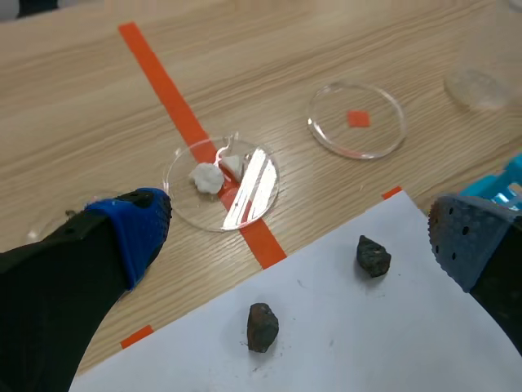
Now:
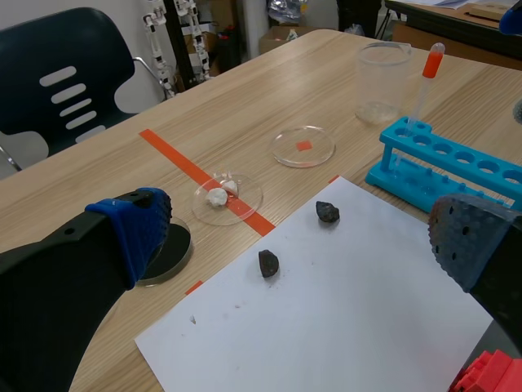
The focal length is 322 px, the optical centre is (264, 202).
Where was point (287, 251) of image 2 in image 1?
[295, 309]
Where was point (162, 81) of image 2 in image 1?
out of view
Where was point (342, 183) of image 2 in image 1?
[405, 204]
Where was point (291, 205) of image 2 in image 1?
[318, 222]
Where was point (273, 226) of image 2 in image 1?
[283, 254]
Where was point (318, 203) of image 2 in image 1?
[363, 241]
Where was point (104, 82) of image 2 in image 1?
out of view
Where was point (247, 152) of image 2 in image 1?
[271, 105]
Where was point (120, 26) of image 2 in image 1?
out of view
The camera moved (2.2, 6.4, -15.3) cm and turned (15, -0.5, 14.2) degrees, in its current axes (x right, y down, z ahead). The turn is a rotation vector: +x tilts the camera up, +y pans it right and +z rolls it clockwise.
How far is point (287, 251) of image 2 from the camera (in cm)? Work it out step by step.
Match in image 1: (295, 309)
Lens distortion: small
Corrected for the turn = (295, 309) rotated by (-15, 0.5, -14.2) degrees = (342, 400)
Shift in y = 400 - 251 = 149 px
Pixels from centre = 400 - 202 = 198 px
Depth = (focal length · move down - pixels from centre · move ahead) / shift = (322 · 6.4 - 198 · (-15.3)) / 149 = (2060.8 - (-3029.4)) / 149 = 5090.2 / 149 = 34.2 cm
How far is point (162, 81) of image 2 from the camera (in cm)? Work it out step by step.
Match in image 1: out of view, so can't triangulate
Estimated depth ≈ 194.0 cm
